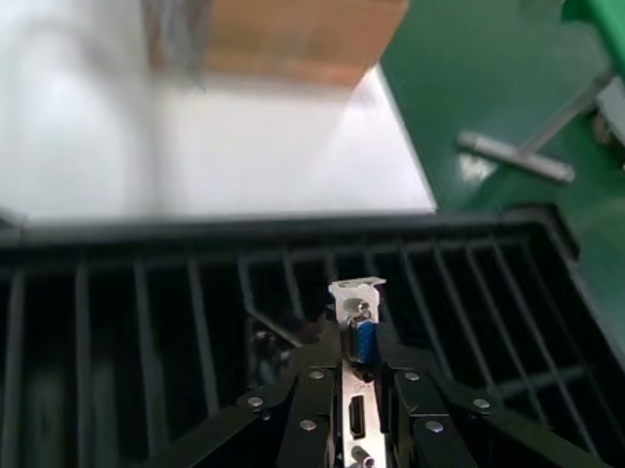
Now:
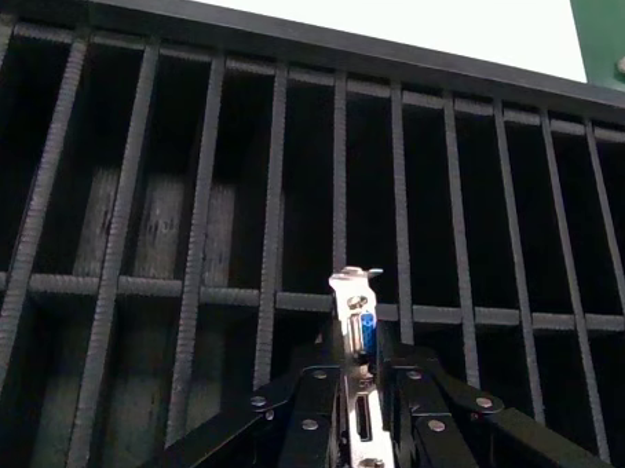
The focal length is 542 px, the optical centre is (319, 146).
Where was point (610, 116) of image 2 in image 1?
[447, 230]
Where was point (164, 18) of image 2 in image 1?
[90, 243]
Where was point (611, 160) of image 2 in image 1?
[456, 261]
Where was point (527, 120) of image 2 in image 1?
[388, 249]
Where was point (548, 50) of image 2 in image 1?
[394, 167]
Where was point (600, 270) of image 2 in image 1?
[465, 355]
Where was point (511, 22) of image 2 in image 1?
[361, 150]
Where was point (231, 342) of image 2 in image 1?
out of view
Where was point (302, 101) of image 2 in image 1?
[210, 276]
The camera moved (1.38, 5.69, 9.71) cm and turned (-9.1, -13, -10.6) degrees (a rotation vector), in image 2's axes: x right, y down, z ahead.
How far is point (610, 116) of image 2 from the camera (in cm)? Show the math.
Match in image 1: (447, 230)
Lens distortion: small
With the camera's turn undone = (447, 230) rotated by (9.1, 13, 10.6) degrees = (572, 182)
Parallax in y = 182 - 116 = 66 px
Pixels from centre = 182 - 146 = 36 px
Depth = (focal length × move down - pixels from centre × move ahead) / parallax = (542 × 5.69 - 36 × 9.71) / 66 = (3083.98 - 349.56) / 66 = 2734.42 / 66 = 41.4 cm
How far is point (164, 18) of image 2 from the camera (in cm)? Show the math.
Match in image 1: (90, 243)
Lens distortion: small
With the camera's turn undone = (90, 243) rotated by (9.1, 13, 10.6) degrees = (220, 123)
Parallax in y = 123 - 18 = 105 px
Pixels from centre = 123 - 146 = -23 px
Depth = (focal length × move down - pixels from centre × move ahead) / parallax = (542 × 5.69 - (-23) × 9.71) / 105 = (3083.98 - (-223.33)) / 105 = 3307.31 / 105 = 31.5 cm
